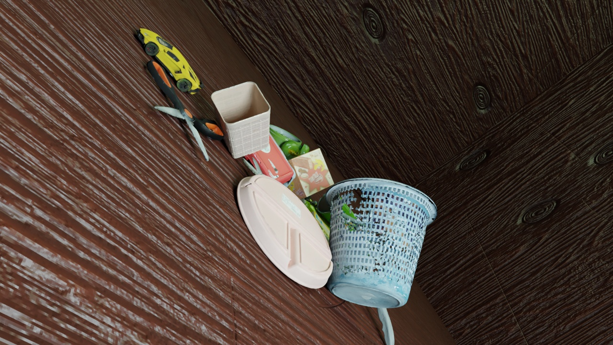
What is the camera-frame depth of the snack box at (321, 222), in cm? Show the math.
Opposite edges: (302, 199), (329, 243)
True size across the line of sight ≈ 13.7 cm
Size in the image = √((329 − 302)² + (243 − 199)²) = 52 px
Focal length ≈ 440 px
Depth = focal length × true size ÷ size in the image = 440 × 13.7 ÷ 52 = 115.9 cm
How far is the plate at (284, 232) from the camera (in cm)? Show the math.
Opposite edges: (245, 177), (326, 283)
True size across the line of sight ≈ 23.0 cm
Size in the image = √((326 − 245)² + (283 − 177)²) = 133 px
Depth = focal length × true size ÷ size in the image = 440 × 23.0 ÷ 133 = 76.1 cm
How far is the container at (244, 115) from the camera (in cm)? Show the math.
Opposite edges: (234, 85), (255, 152)
True size across the line of sight ≈ 13.4 cm
Size in the image = √((255 − 234)² + (152 − 85)²) = 70 px
Depth = focal length × true size ÷ size in the image = 440 × 13.4 ÷ 70 = 84.2 cm
